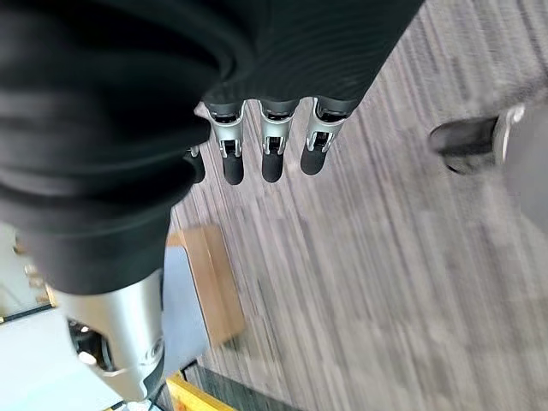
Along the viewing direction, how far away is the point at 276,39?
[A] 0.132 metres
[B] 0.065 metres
B
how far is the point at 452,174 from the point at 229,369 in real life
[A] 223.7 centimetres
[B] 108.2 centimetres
B
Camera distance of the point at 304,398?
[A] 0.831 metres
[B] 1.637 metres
A
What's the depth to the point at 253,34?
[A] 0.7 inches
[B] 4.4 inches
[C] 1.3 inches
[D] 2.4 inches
D
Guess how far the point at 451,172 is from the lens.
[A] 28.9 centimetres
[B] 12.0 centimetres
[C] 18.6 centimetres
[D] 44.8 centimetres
D
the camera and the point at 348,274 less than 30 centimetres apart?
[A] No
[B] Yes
A
